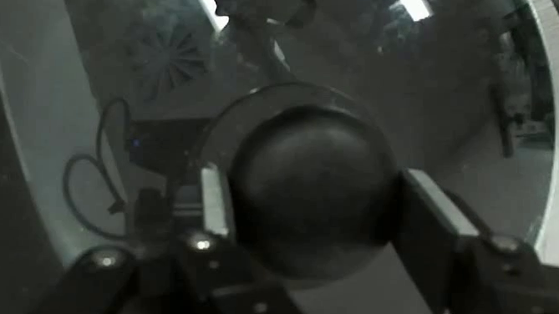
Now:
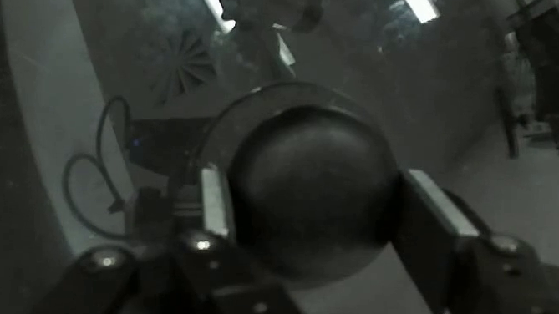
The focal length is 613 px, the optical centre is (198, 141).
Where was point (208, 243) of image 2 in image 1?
on the gripper
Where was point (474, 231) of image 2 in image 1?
on the gripper
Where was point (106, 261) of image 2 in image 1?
on the gripper
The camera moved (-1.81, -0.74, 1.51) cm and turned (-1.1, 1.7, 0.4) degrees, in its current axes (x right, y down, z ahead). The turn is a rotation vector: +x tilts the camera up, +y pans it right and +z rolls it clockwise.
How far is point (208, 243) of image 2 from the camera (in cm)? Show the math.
Match in image 1: it moves with the camera, so can't triangulate
Depth ≈ 12.5 cm
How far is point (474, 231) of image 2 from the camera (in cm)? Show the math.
Match in image 1: it moves with the camera, so can't triangulate
Depth ≈ 13.4 cm
